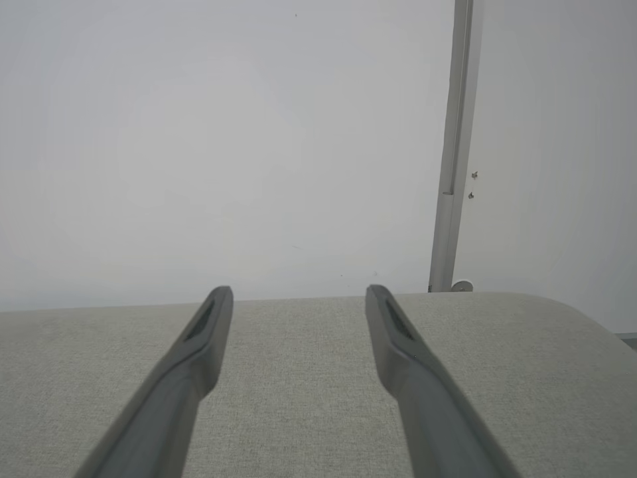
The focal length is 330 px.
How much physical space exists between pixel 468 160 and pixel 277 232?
0.36 meters

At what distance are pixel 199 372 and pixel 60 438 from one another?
0.982 feet

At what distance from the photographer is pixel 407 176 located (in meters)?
0.56

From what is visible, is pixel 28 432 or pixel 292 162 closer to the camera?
pixel 28 432

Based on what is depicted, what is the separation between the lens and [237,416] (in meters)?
0.28

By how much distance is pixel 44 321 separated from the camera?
1.434 ft

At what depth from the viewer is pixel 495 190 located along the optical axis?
61.5 cm

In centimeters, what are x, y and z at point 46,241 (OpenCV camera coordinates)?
(-49.7, 0.6, 54.5)

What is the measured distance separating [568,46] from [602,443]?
0.57 meters

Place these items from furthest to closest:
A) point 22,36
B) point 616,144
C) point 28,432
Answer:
point 616,144 > point 22,36 > point 28,432

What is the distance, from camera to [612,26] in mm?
517

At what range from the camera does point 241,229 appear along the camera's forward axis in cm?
57.6

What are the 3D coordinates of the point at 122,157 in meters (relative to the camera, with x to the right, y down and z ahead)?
(-0.322, -0.134, 0.505)

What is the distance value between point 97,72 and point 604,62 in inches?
31.64

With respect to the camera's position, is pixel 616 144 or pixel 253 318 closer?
pixel 253 318

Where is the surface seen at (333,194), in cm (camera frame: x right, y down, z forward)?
(2.5, -7.7, 56.9)

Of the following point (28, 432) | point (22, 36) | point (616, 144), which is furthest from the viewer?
point (616, 144)

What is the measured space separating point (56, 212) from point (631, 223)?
1.07 meters

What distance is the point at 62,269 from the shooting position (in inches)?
22.36

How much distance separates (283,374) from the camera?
32.6 cm

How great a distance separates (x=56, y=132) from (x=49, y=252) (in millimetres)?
224

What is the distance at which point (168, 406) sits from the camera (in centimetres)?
6.2

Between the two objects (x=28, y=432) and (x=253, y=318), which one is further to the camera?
(x=253, y=318)
